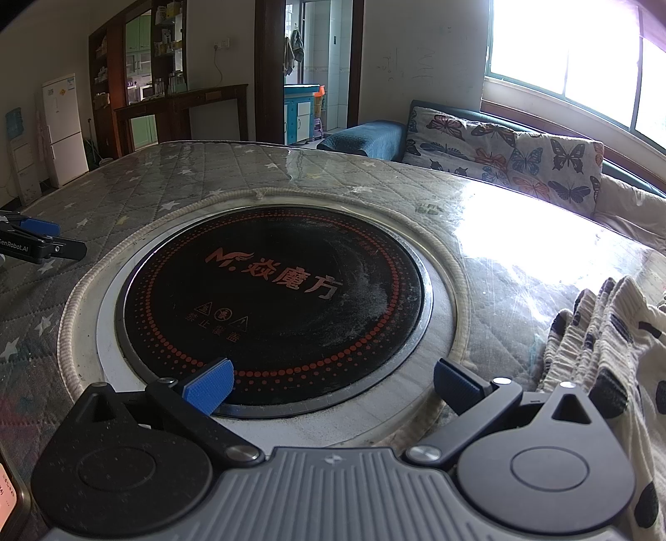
The camera is separated from the spot at (x=241, y=225) by 28.8 cm.
Seen from the camera, the spot at (x=282, y=90) lies further off than the spot at (x=468, y=69) by about 85.2 cm.
Measured from the camera, the closer of the spot at (x=569, y=224) and the spot at (x=378, y=370) is the spot at (x=378, y=370).
The direct distance between the spot at (x=378, y=370) and the spot at (x=569, y=297) works out to 20.2 cm.
From the lens, the spot at (x=371, y=356) is about 17.1 cm away.
The distance of the spot at (x=569, y=224) from the spot at (x=282, y=90) is about 268.7 cm.
